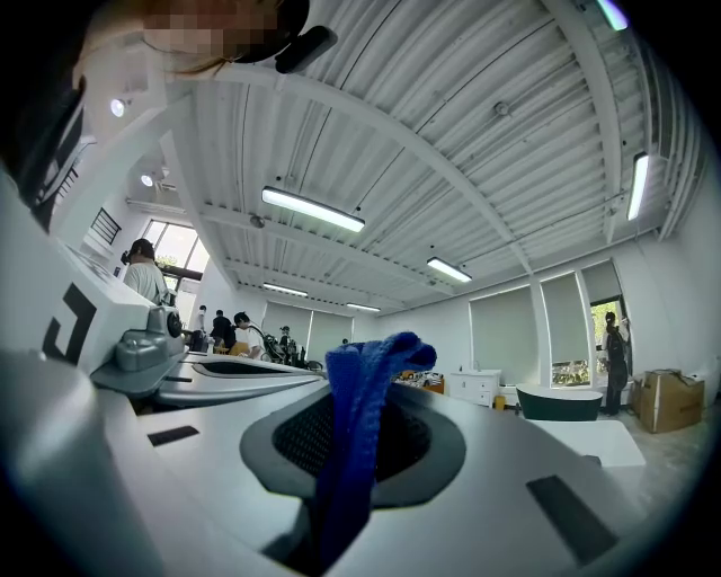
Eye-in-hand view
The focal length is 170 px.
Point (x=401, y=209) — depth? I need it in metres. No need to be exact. 2.00 metres
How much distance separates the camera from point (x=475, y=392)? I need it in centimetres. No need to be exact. 278 centimetres
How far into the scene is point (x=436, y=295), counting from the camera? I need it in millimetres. 4500 millimetres
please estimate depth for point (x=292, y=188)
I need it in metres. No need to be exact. 1.79 metres
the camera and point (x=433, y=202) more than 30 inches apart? yes
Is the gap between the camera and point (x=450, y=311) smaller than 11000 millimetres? yes
